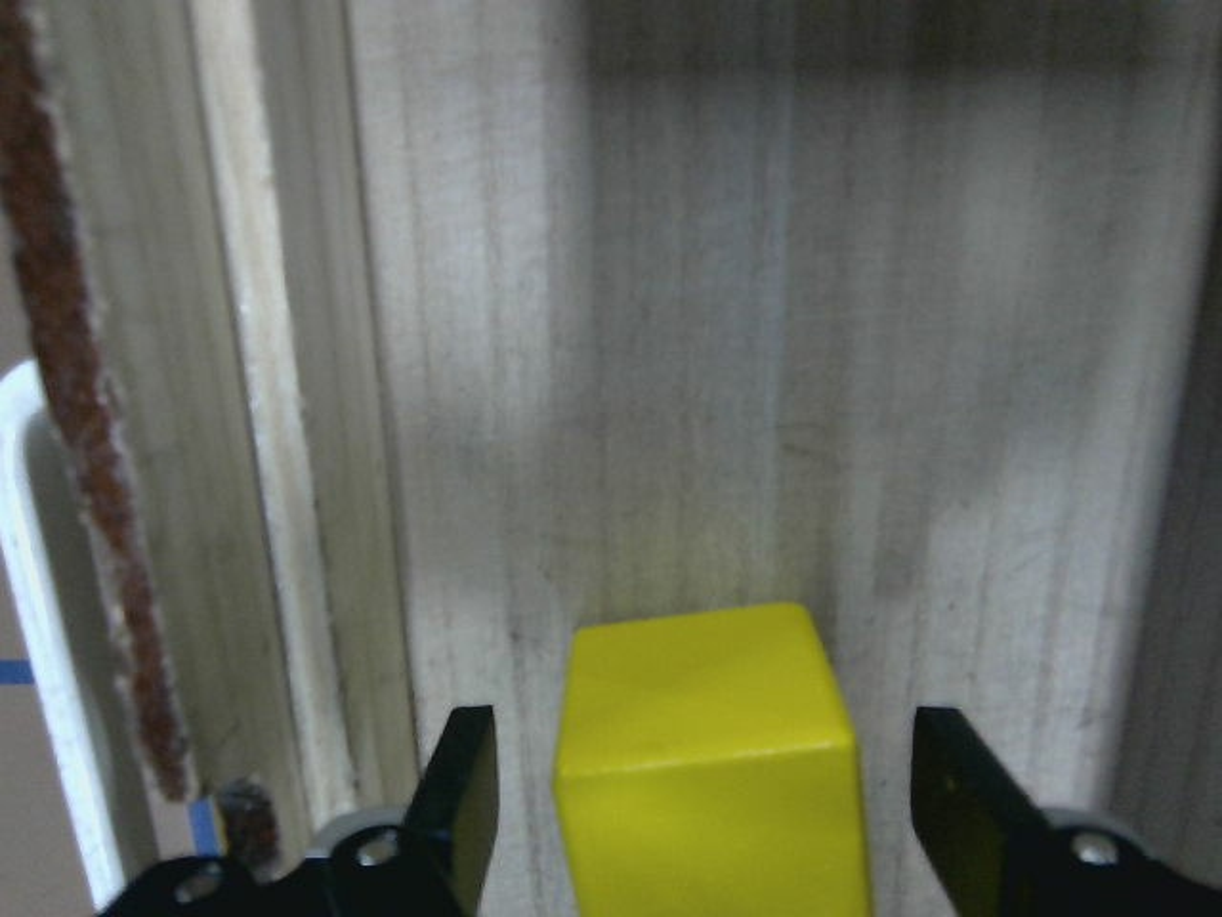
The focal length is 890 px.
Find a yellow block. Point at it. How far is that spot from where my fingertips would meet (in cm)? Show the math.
Where the fingertips would meet: pixel (691, 673), depth ≈ 15.9 cm
Yellow block: pixel (707, 788), depth ≈ 13.6 cm
Ahead = object depth - fingertip depth = 13.6 - 15.9 = -2.3 cm
Right of the fingertips ≈ 0.1 cm
Down from the fingertips ≈ 1.2 cm
Straight-line distance = sqrt(ahead^2 + right^2 + down^2) = sqrt((-2.3)^2 + 0.1^2 + 1.2^2) = 2.6 cm
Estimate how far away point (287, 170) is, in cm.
12.6
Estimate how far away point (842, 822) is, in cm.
13.8
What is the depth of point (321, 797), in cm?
15.1
